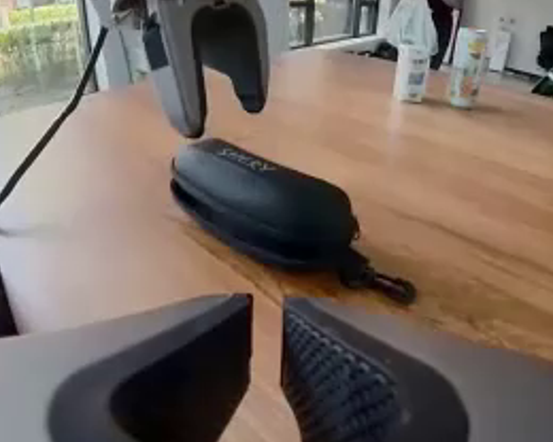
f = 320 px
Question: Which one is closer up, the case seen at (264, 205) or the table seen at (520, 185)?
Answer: The case.

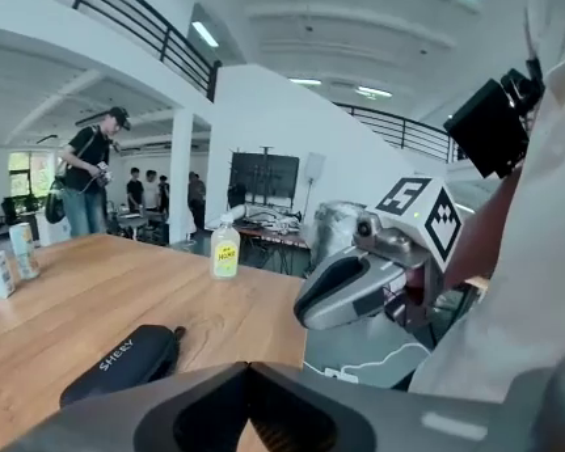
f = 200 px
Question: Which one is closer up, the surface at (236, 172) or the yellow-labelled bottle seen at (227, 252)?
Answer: The yellow-labelled bottle seen at (227, 252).

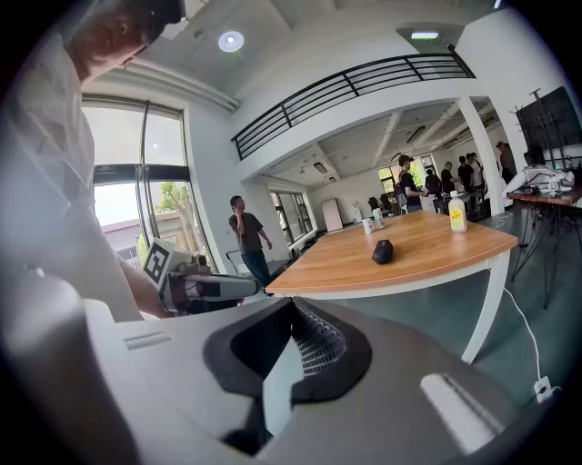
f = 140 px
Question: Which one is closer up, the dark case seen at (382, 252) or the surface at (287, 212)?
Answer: The dark case seen at (382, 252).

